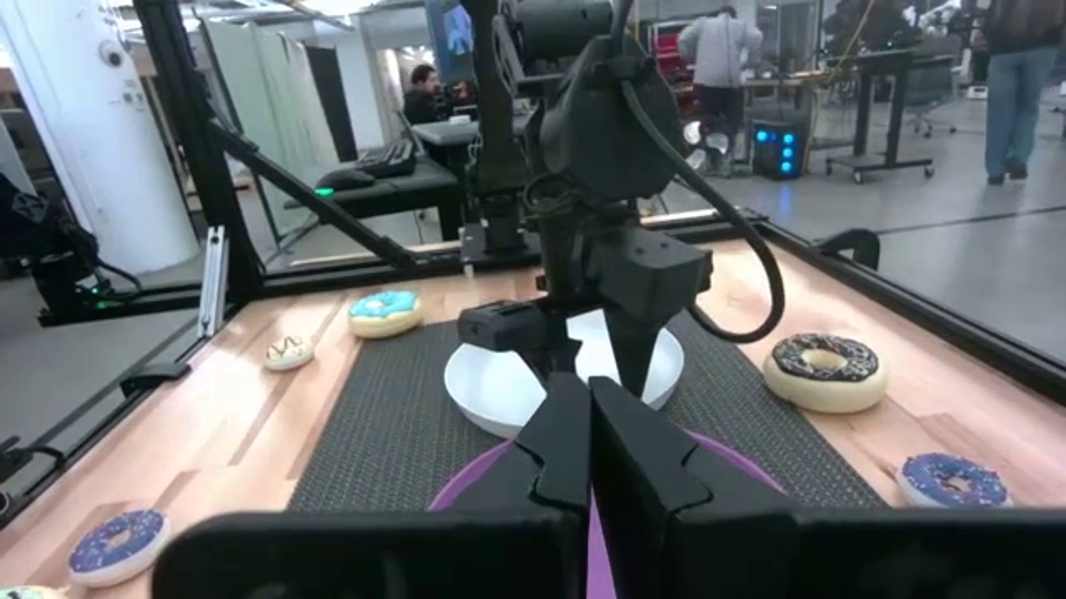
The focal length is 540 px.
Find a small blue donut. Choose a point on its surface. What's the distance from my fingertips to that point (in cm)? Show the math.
Where the fingertips would meet: pixel (590, 395), depth ≈ 10.9 cm
Small blue donut: pixel (390, 301), depth ≈ 60.0 cm
Forward = object depth - fingertip depth = 60.0 - 10.9 = 49.1 cm
Right of the fingertips ≈ -17.4 cm
Down from the fingertips ≈ -2.0 cm
Distance = √(forward² + right² + down²) = √(49.1² + (-17.4)² + (-2.0)²) = 52.1 cm
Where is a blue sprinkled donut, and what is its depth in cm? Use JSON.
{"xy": [120, 548], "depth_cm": 31.1}
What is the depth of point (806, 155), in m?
3.82
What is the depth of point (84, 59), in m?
3.05
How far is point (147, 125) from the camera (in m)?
3.33
